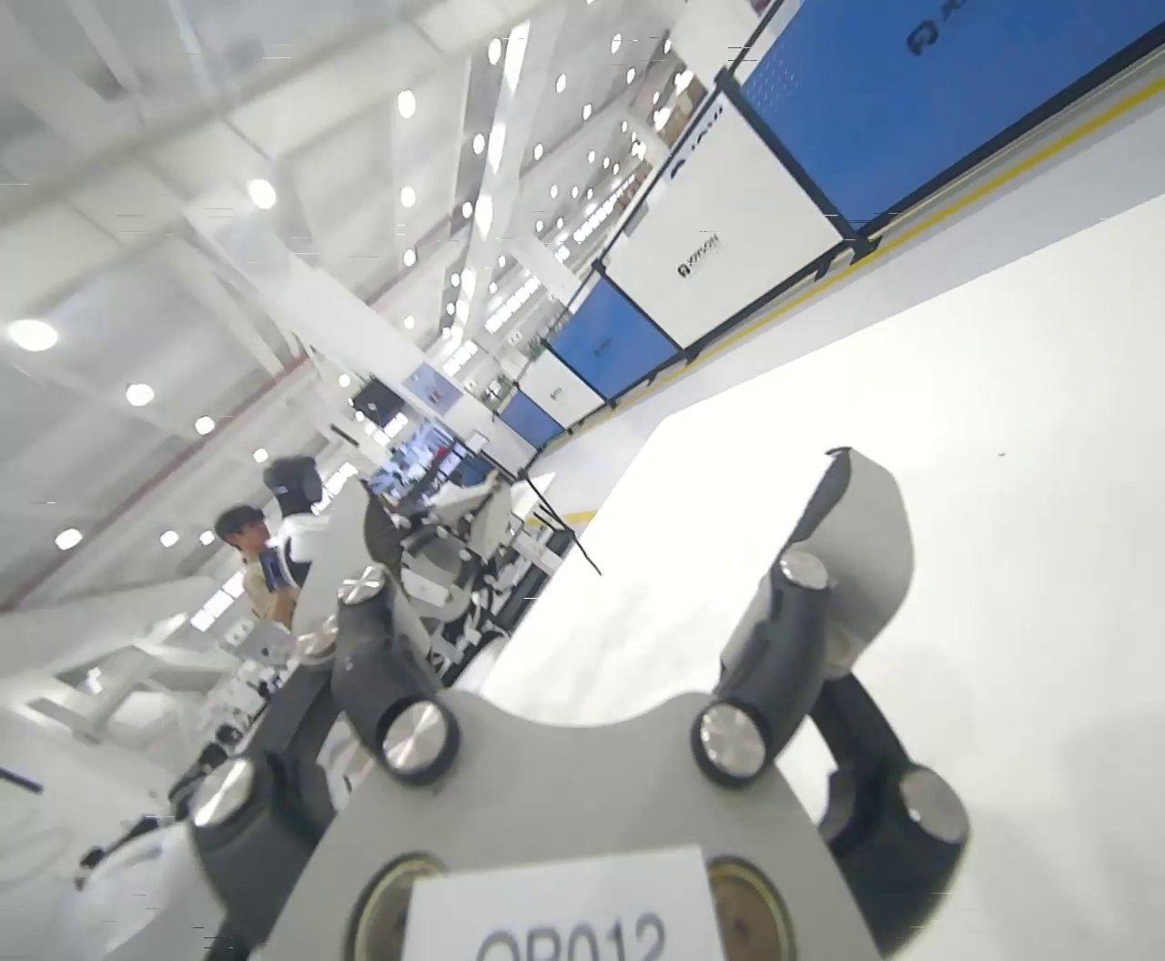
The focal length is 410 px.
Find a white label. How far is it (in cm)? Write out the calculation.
Position in the image: (624, 905)
Opposite edges: (411, 903), (712, 903)
Apparent size = 712 − 411 = 301 px
True size ≈ 3.2 cm
Distance from the camera = focal length × true size ÷ apparent size = 410 × 3.2 ÷ 301 = 4.4 cm
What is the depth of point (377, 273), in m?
5.335
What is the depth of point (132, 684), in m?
4.722
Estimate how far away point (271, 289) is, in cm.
386.5
